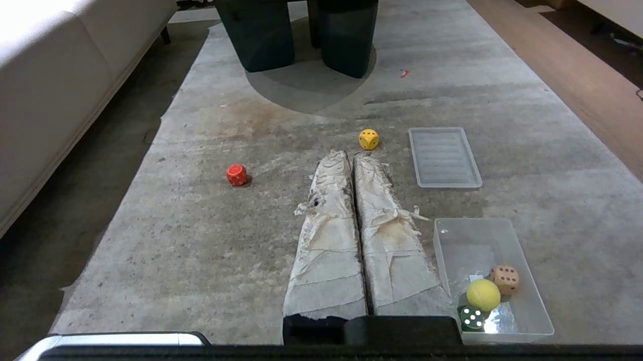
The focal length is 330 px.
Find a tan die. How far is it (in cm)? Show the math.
Location: (504, 279)
Endpoints: (496, 285), (516, 270)
Size in pixels = √((516 - 496)² + (285 - 270)²) = 25 px
True size ≈ 5.6 cm
Distance from the camera = focal length · true size / size in pixels = 330 · 5.6 / 25 = 73.9 cm
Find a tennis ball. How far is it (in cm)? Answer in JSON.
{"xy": [483, 295], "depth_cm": 68.2}
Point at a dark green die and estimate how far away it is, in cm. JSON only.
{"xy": [471, 317], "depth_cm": 65.5}
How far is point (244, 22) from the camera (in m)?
1.321
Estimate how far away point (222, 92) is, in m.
1.418
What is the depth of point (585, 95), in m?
1.227
